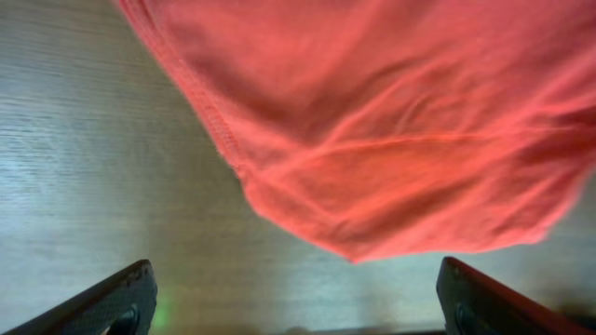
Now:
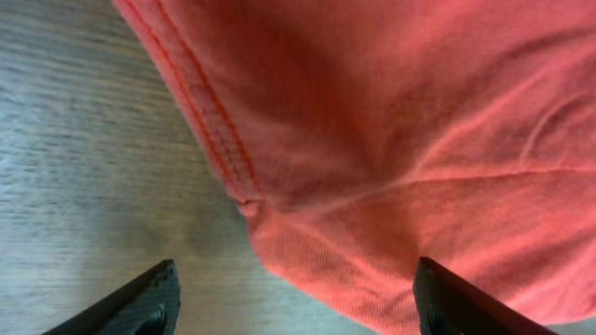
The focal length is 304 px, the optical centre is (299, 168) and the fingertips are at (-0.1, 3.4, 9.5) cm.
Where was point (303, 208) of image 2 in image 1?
[271, 169]
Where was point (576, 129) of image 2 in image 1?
[434, 113]
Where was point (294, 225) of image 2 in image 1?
[268, 180]
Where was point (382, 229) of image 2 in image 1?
[320, 181]
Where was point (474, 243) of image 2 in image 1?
[383, 188]
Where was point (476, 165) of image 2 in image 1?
[368, 138]
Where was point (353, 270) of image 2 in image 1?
[308, 209]
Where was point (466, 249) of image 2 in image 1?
[378, 192]
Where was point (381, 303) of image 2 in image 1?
[329, 230]
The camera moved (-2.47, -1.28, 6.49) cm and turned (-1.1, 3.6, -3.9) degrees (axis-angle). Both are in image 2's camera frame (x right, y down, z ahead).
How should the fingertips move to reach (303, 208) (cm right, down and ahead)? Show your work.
Match in image 1: (271, 169)
Lens distortion: small
Without the rotation = (271, 169) rotated by (1.1, -3.6, 3.9) degrees = (252, 161)
Disparity in x = 252 − 303 = -51 px
Pixels from centre = 252 − 299 = -47 px
Depth = (focal length × move right − pixels from centre × move ahead) / disparity = (304 × (-2.47) − (-47) × 6.49) / (-51) = (-750.88 − (-305.03)) / (-51) = -445.85 / (-51) = 8.7 cm
Right of the camera = (x − centre x) × depth / focal length = (303 − 299) × 8.7 / 304 = 0.1 cm
Down from the camera = (y − centre y) × depth / focal length = (208 − 168) × 8.7 / 304 = 1.1 cm
From the fingertips = (right, down, depth) − fingertips = (0.1, 1.1, 8.7) − (-0.1, 3.4, 9.5) = (0.2, -2.3, -0.8) cm
Between the fingers? no
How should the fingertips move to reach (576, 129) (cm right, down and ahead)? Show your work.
Match in image 1: (434, 113)
Lens distortion: small
Without the rotation = (434, 113) rotated by (1.1, -3.6, 3.9) degrees = (416, 117)
Disparity in x = 416 − 576 = -160 px
Pixels from centre = 416 − 299 = 117 px
Depth = (focal length × move right − pixels from centre × move ahead) / disparity = (304 × (-2.47) − 117 × 6.49) / (-160) = (-750.88 − 759.33) / (-160) = -1510.21 / (-160) = 9.4 cm
Right of the camera ≈ 8.8 cm
Down from the camera ≈ -1.2 cm
From the fingertips = (right, down, depth) − fingertips = (8.8, -1.2, 9.4) − (-0.1, 3.4, 9.5) = (8.9, -4.6, -0.1) cm
Between the fingers? no
